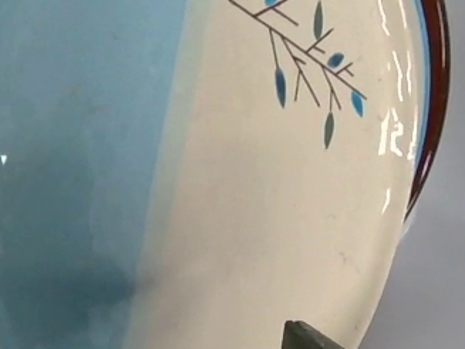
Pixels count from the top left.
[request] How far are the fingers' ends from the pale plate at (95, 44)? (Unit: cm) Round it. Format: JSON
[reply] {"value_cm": 7}
